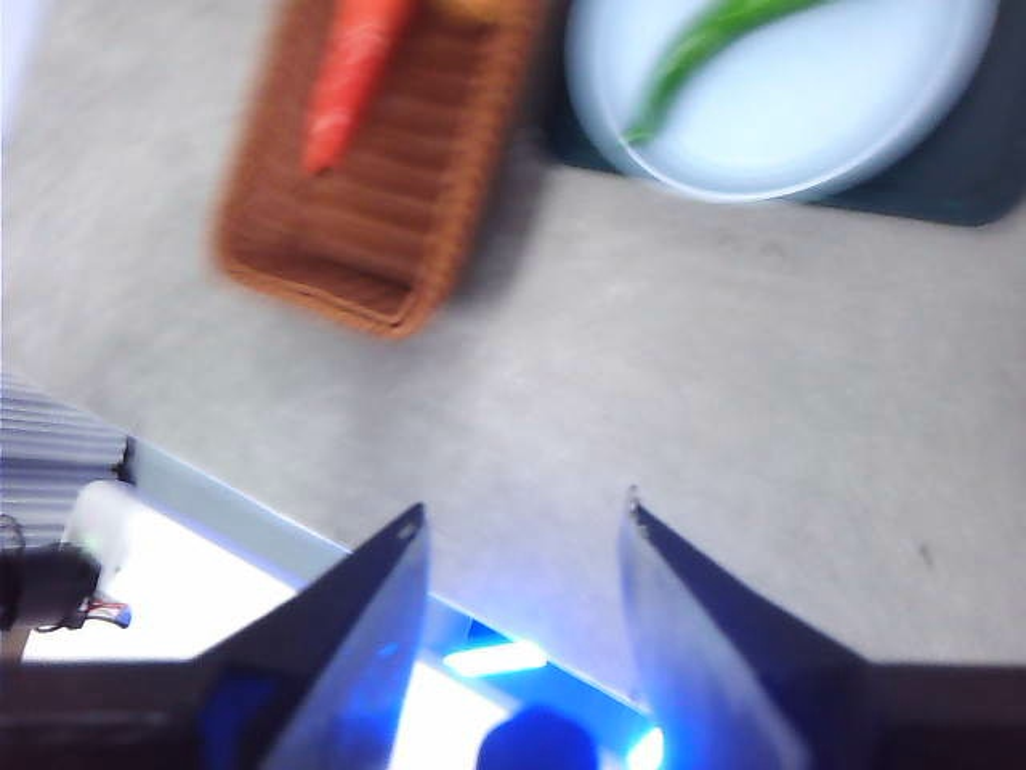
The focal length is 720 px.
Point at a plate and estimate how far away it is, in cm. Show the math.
Pixel: (818, 100)
Edge pixels: (573, 101), (954, 101)
Span in pixels = 954 − 573 = 381 px
Real span ≈ 20.3 cm
Depth = focal length × real span / span in pixels = 720 × 20.3 / 381 = 38.4 cm
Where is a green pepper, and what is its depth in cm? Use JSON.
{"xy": [725, 28], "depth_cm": 38.4}
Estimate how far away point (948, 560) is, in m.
0.334
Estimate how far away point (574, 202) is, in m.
0.439
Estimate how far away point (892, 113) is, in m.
0.354
